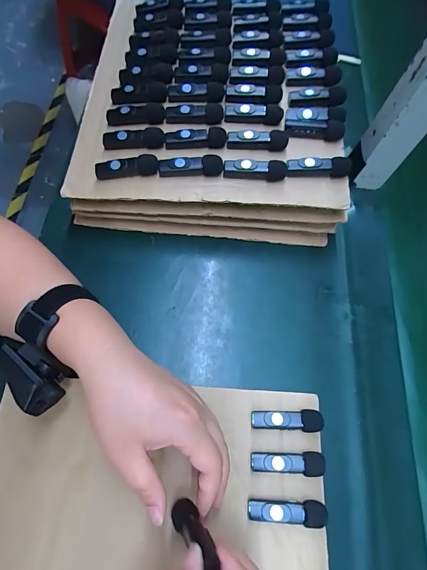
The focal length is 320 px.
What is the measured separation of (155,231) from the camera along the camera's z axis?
1.254 feet

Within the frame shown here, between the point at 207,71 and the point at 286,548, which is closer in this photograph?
the point at 286,548

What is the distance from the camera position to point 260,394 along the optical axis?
31.4 cm

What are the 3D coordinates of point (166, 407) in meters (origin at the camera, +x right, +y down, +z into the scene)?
(-0.033, 0.085, 0.226)

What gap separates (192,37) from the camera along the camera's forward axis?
40.8 cm

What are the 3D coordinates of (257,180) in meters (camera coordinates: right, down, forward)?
(0.045, -0.108, 0.334)

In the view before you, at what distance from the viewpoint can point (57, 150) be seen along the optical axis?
4.186ft

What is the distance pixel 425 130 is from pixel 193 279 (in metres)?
0.282

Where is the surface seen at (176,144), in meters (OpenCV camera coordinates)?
(-0.039, -0.150, 0.345)

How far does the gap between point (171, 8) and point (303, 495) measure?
0.588 m

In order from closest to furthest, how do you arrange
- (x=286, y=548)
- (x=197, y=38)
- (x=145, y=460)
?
(x=145, y=460) → (x=286, y=548) → (x=197, y=38)

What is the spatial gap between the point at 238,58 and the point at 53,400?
426 mm

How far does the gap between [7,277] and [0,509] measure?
7.61 inches

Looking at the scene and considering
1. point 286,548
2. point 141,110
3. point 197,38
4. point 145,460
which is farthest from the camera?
point 197,38

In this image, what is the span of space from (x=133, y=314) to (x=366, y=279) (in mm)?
268

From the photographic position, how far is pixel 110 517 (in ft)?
0.894

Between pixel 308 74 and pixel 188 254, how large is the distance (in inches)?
10.04

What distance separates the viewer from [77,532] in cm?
27.0

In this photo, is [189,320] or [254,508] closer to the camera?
[254,508]

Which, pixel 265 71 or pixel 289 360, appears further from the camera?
pixel 265 71

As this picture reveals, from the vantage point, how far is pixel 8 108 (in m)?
1.349

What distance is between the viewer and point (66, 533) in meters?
0.270

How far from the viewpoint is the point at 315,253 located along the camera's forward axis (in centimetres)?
38.0
